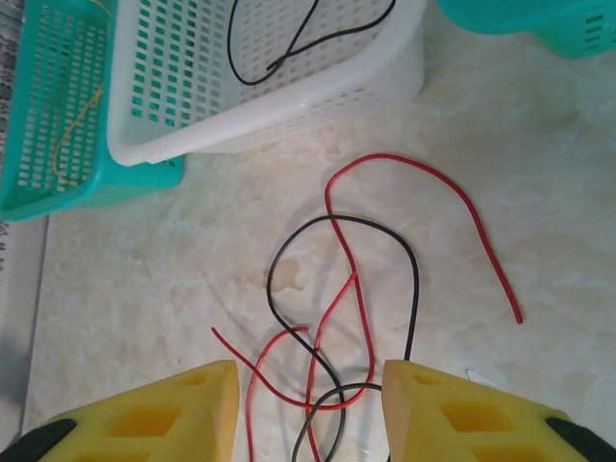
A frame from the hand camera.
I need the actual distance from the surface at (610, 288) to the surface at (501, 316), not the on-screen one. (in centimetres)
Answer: About 5.3 cm apart.
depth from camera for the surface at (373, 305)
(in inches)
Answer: It's 10.4 in away.
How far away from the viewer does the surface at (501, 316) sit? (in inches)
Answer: The depth is 8.5 in.
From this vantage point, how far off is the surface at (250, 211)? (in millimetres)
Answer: It's 349 mm away.
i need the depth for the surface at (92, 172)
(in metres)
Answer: Somewhere near 0.316 m.
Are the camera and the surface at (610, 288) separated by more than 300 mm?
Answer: No
